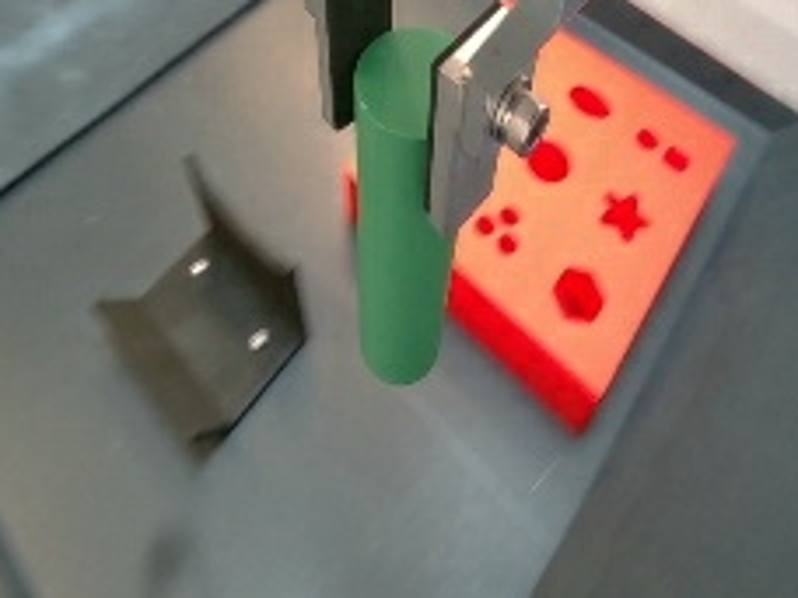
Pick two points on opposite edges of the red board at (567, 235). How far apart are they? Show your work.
Physical size ~ 23.6 cm
Edges: (503, 358), (648, 83)
Apparent size = sqrt((648 - 503)**2 + (358 - 83)**2) = 311 px
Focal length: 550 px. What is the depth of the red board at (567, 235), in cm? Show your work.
Distance from the camera = focal length * physical size / apparent size = 550 * 23.6 / 311 = 41.7 cm
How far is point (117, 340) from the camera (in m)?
0.390
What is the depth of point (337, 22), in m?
0.138
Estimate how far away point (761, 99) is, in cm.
51.2
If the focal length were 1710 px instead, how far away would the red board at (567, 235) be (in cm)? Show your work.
Distance from the camera = focal length * physical size / apparent size = 1710 * 23.6 / 311 = 129.8 cm
